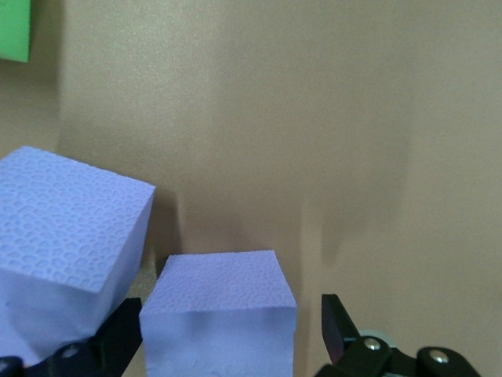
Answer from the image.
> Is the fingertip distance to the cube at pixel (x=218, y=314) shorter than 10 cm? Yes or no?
yes
